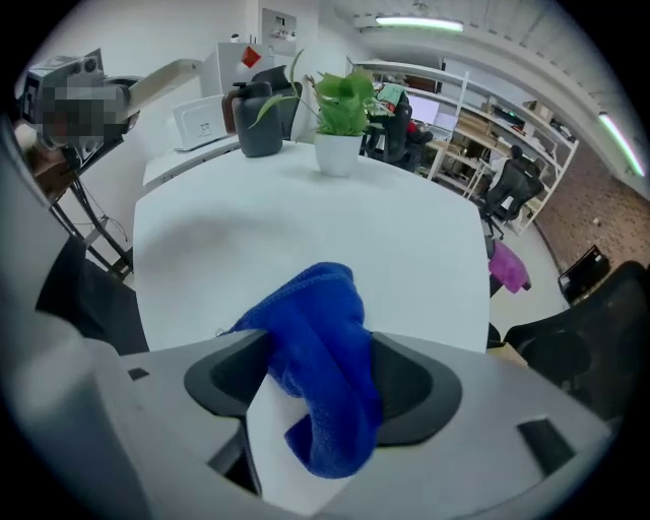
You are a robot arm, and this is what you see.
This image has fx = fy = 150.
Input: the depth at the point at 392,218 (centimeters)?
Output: Roughly 21.6 cm.
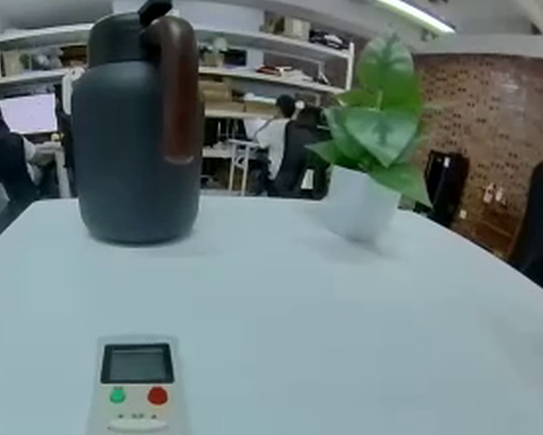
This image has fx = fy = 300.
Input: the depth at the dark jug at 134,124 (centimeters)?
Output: Roughly 24.3 cm.
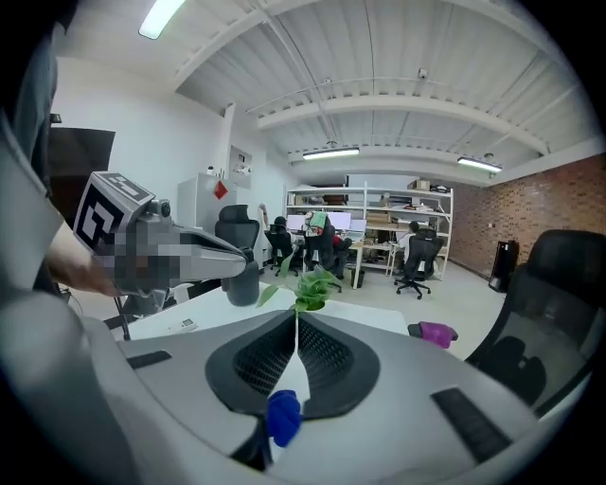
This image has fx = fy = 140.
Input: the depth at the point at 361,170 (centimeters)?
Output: Roughly 325.5 cm.
